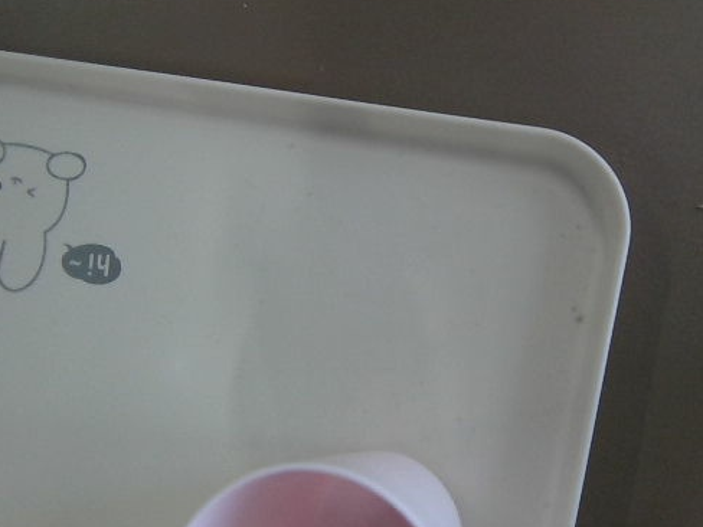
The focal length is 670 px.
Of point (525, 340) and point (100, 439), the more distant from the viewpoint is point (100, 439).
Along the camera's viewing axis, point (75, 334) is 27.8cm out.
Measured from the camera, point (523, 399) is 22.7cm away.
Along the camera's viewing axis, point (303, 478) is 23.7cm out.
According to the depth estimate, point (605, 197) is 22.1cm from the camera.
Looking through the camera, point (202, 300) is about 26.4cm away.
